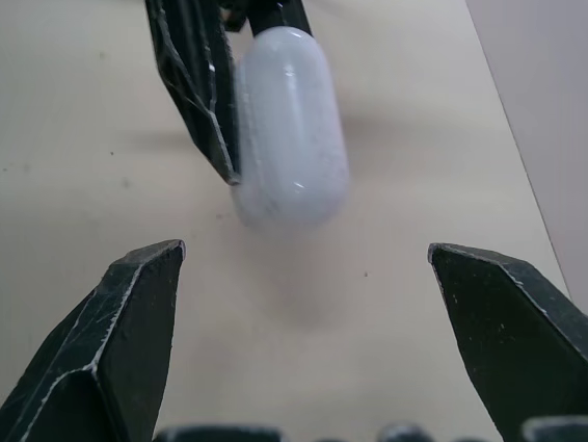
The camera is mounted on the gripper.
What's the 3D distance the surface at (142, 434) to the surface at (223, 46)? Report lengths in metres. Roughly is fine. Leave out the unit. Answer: 0.09
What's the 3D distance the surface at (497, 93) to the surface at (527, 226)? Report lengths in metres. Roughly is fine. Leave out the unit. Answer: 0.10
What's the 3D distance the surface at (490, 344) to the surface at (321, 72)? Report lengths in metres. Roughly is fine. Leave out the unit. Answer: 0.07
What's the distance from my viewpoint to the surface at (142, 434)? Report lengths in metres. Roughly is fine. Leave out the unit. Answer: 0.07
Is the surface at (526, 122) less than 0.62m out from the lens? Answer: yep
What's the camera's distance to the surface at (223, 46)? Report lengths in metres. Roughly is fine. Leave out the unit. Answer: 0.11
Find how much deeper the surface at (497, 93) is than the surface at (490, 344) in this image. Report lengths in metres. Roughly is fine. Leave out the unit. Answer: 0.21
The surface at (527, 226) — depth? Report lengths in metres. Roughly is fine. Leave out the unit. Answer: 0.26
